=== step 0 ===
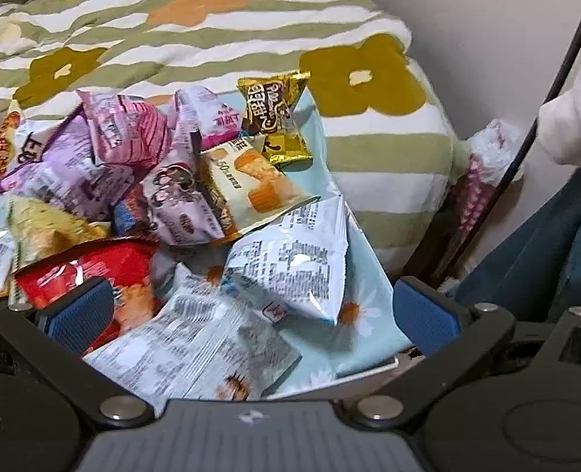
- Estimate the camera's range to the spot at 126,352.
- ~0.241m
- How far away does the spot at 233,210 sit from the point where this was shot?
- ~0.371m
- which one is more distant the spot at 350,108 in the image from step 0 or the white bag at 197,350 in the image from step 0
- the spot at 350,108 in the image from step 0
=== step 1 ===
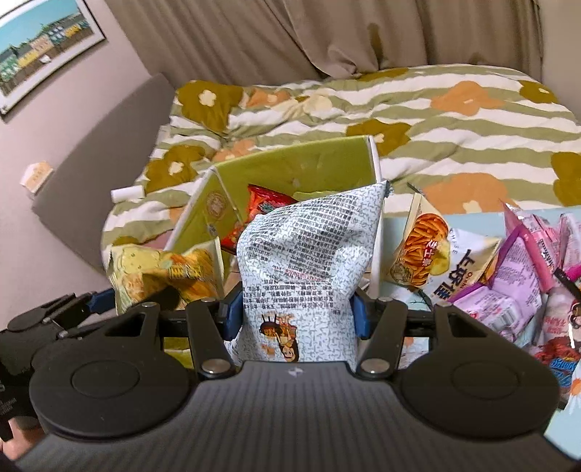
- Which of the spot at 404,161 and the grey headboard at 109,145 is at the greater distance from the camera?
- the grey headboard at 109,145
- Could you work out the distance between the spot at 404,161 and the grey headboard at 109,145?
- ~1.223m
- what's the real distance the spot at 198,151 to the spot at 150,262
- ~0.937m
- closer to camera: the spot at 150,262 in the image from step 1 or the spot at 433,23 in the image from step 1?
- the spot at 150,262 in the image from step 1
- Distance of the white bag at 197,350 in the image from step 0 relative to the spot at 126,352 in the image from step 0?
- ~0.043m
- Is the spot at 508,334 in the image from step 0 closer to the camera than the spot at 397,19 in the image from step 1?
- yes
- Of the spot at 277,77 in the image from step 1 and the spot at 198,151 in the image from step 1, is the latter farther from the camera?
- no
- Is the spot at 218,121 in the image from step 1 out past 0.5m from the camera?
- yes
